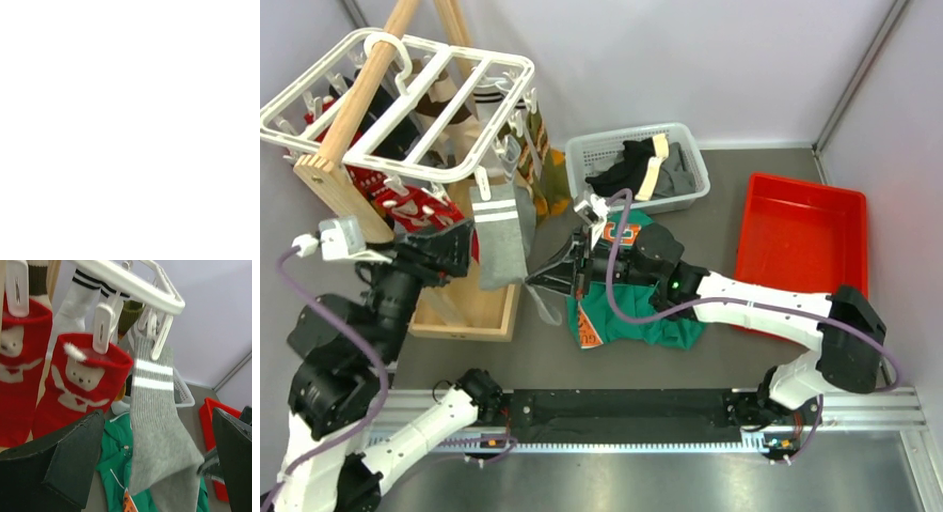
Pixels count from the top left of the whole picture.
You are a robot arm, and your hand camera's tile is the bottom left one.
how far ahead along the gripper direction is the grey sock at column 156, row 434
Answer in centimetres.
2.7 centimetres
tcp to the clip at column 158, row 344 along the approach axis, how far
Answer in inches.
4.2 inches
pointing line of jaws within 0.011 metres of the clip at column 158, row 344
nope
